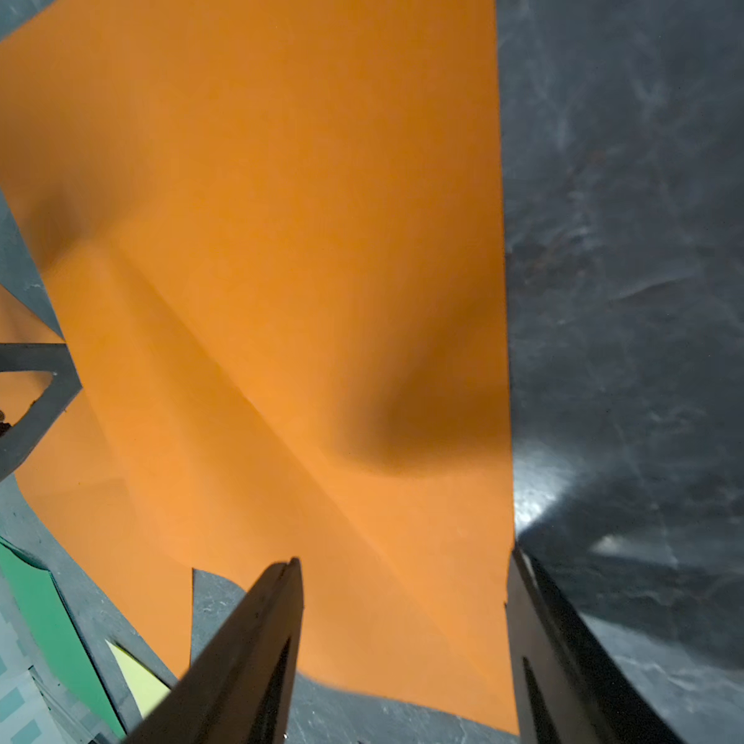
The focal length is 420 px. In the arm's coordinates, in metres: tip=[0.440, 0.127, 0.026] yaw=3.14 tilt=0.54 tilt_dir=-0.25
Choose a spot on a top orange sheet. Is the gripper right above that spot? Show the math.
Top orange sheet: at (243, 161)
Going straight down, the gripper lands at: (433, 546)
Offset right in the image ≈ -0.049 m
Offset up in the image ≈ 0.088 m
Image right, in the arm's axes = (cos(yaw), sin(yaw)) = (cos(3.14), sin(3.14)) = (-1.000, 0.002)
Image up, in the arm's axes = (-sin(yaw), cos(yaw)) = (-0.002, -1.000)
Move = offset right × image right + offset up × image up = -0.049 × (-1.000, 0.002) + 0.088 × (-0.002, -1.000) = (0.049, -0.088) m
Target = tip + move = (0.440, 0.127) + (0.049, -0.088) = (0.489, 0.039) m
Length of the move = √(0.049² + (-0.088)²) = 0.101 m
Lined up (within 0.02 m)? 0.101 ≥ 0.02, so no
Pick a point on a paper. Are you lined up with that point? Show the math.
Paper: at (144, 686)
Going straight down, the gripper lands at: (433, 546)
Offset right in the image ≈ -0.228 m
Offset up in the image ≈ -0.229 m
Image right, in the arm's axes = (cos(yaw), sin(yaw)) = (cos(3.14), sin(3.14)) = (-1.000, 0.002)
Image up, in the arm's axes = (-sin(yaw), cos(yaw)) = (-0.002, -1.000)
Move = offset right × image right + offset up × image up = -0.228 × (-1.000, 0.002) + (-0.229) × (-0.002, -1.000) = (0.228, 0.229) m
Target = tip + move = (0.440, 0.127) + (0.228, 0.229) = (0.668, 0.356) m
Length of the move = √(0.228² + 0.229²) = 0.323 m
Lined up (within 0.02 m)? 0.323 ≥ 0.02, so no
